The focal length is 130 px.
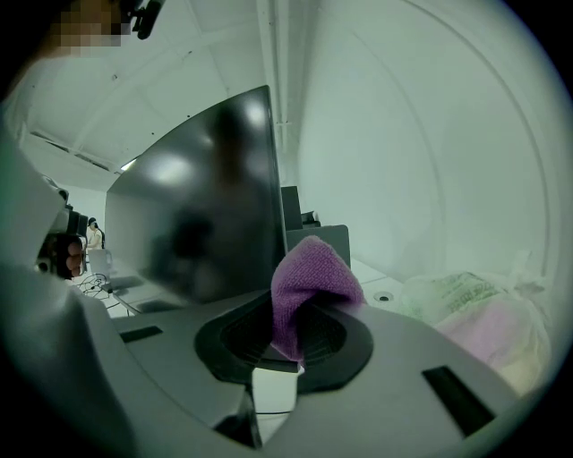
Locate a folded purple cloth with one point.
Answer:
(309, 287)

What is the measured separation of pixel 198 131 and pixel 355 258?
1.092 m

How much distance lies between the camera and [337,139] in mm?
1017

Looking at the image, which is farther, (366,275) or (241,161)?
(366,275)

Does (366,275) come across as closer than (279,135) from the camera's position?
Yes

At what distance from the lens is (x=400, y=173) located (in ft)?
1.527

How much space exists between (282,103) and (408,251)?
2.402 m

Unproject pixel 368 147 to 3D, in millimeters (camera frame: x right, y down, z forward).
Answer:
(484, -442, 649)

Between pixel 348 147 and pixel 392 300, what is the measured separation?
38.59 inches

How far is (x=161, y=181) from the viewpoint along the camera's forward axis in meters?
0.159

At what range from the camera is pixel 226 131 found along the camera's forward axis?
0.139 meters

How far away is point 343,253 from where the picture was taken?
0.483 meters

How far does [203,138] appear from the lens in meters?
0.143

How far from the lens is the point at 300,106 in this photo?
2122 mm

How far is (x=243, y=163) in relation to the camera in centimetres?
13.5

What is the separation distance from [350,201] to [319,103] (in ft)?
3.990

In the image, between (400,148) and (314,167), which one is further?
(314,167)

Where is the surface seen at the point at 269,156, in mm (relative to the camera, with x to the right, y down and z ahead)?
(-16, -69, 130)
